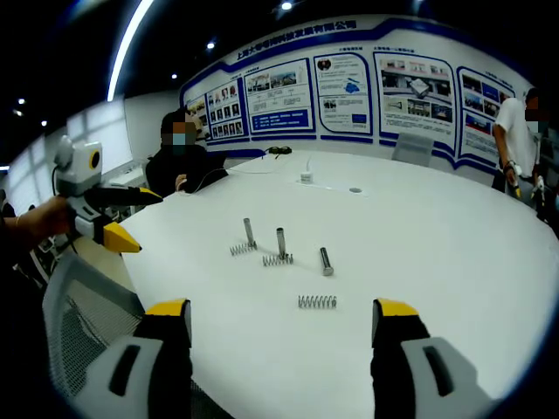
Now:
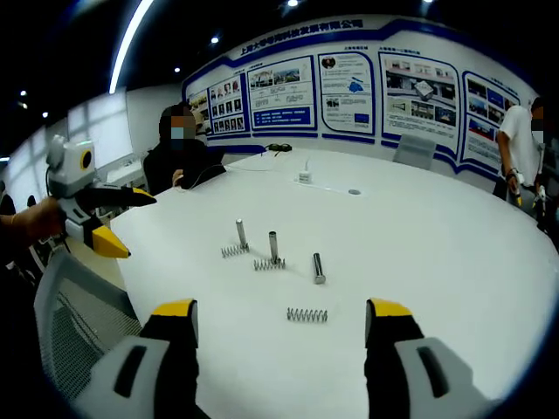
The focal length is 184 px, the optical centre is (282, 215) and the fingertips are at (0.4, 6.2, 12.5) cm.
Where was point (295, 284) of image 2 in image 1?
[303, 277]
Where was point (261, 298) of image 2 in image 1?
[271, 292]
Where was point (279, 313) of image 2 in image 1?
[289, 305]
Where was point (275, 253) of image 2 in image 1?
[283, 249]
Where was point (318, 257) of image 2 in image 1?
[324, 251]
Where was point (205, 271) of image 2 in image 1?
[214, 269]
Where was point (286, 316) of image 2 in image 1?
[298, 304]
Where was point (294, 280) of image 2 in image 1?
[302, 274]
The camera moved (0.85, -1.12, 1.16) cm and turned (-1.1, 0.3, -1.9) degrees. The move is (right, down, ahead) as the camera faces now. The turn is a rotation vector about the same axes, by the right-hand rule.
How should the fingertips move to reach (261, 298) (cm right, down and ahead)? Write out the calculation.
Same point in image 1: (271, 292)
Lens distortion: too large to triangulate
Estimated depth ≈ 24.0 cm
Right of the camera ≈ -3.0 cm
Down from the camera ≈ 11.8 cm
Offset = (right, down, depth) − fingertips = (-3.0, 11.8, 24.0) − (0.4, 6.2, 12.5) = (-3.4, 5.6, 11.5) cm
If I closed now, would that point be between the fingertips? no
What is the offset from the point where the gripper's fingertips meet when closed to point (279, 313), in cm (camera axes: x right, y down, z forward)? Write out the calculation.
Same point in image 1: (289, 305)
Lens distortion: too large to triangulate
Estimated depth ≈ 21.8 cm
Right of the camera ≈ -0.5 cm
Down from the camera ≈ 12.9 cm
Offset = (right, down, depth) − fingertips = (-0.5, 12.9, 21.8) − (0.4, 6.2, 12.5) = (-0.9, 6.7, 9.3) cm
If I closed now, would that point be between the fingertips? no
